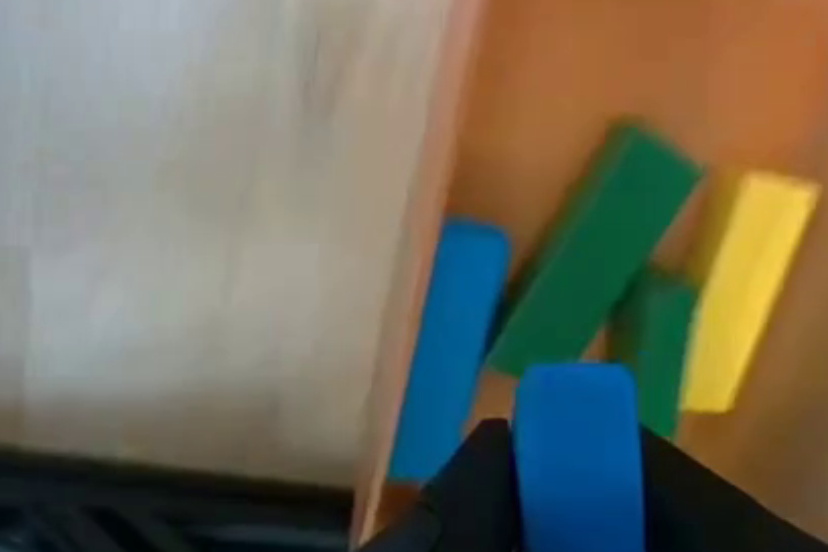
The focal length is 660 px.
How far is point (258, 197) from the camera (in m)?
0.15
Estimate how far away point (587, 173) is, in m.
0.16
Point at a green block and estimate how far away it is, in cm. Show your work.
Pixel: (634, 187)
Edges: (550, 236), (627, 285)
Size in the image = sqrt((627 - 550)^2 + (285 - 236)^2) = 91 px
True size: about 2.3 cm
Distance = focal length * true size / size in the image = 660 * 2.3 / 91 = 16.7 cm
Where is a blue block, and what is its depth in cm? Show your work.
Pixel: (471, 256)
Edges: (414, 347), (482, 361)
Size in the image = sqrt((482 - 414)^2 + (361 - 347)^2) = 69 px
True size: about 1.7 cm
Distance = focal length * true size / size in the image = 660 * 1.7 / 69 = 16.3 cm
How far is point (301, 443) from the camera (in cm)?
17.5
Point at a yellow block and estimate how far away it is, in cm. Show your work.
Pixel: (762, 205)
Edges: (682, 391), (771, 175)
Size in the image = sqrt((771 - 682)^2 + (391 - 175)^2) = 234 px
True size: about 5.9 cm
Distance = focal length * true size / size in the image = 660 * 5.9 / 234 = 16.6 cm
